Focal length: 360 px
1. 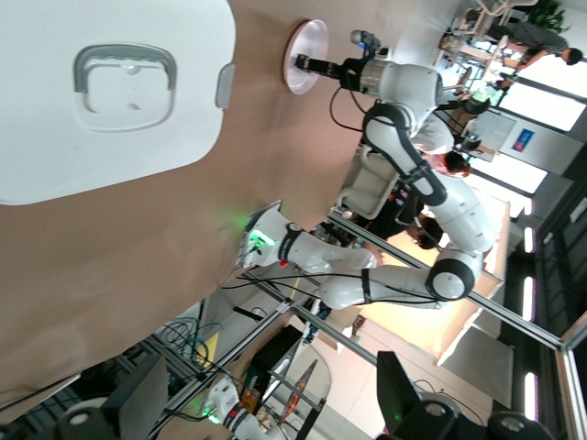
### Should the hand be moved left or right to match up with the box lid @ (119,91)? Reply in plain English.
The lateral correction needed for the box lid @ (119,91) is to the left.

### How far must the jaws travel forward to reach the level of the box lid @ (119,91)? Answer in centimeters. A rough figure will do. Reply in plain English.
The box lid @ (119,91) lies ahead of the gripper tips, along the gripper axis, by 24 cm.

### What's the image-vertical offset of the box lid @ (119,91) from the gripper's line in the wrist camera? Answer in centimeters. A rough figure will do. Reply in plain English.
In the wrist camera image, the vertical offset of the box lid @ (119,91) from the gripper's pointing line is 19 cm up.

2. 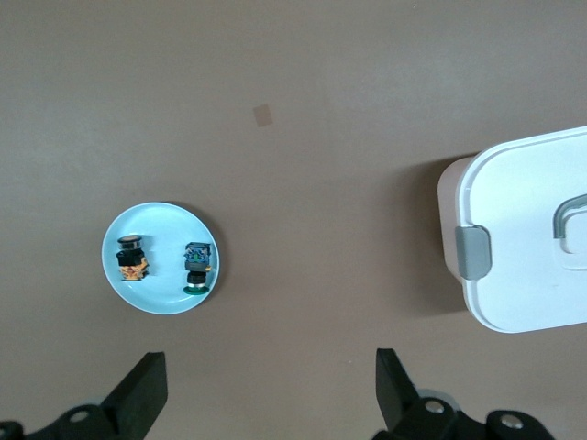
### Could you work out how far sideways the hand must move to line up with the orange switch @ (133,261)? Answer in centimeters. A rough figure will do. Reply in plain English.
Relative to the jaws, the side-to-side position of the orange switch @ (133,261) is 24 cm to the left.

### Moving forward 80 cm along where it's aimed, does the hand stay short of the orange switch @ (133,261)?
no

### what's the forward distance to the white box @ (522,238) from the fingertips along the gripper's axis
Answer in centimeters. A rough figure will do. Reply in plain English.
Moving straight along its axis, the tool tip reaches the level of the white box @ (522,238) after 25 cm.

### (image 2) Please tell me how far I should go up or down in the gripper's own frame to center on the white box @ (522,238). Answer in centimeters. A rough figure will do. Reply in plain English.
The gripper's vertical error to the white box @ (522,238), expressed in its own frame, is 2 cm up.

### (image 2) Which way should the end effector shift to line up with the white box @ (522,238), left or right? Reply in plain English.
To center on the white box @ (522,238), the arm must translate right.

